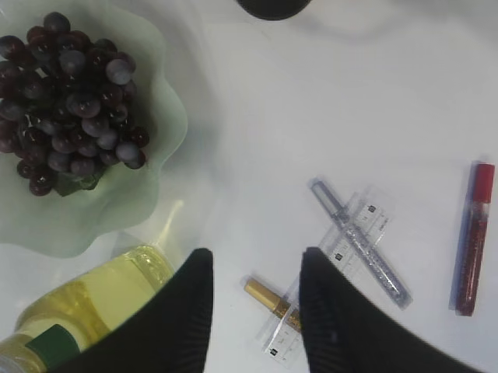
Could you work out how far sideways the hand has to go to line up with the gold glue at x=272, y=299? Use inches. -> 0.7 inches to the right
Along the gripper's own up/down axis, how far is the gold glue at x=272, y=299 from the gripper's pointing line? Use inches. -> 5.9 inches down
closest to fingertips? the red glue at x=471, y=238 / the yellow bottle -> The yellow bottle
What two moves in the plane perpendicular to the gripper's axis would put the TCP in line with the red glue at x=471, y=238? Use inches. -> 7.2 inches to the right / 3.7 inches down
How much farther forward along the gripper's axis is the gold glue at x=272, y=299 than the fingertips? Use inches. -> About 6.9 inches
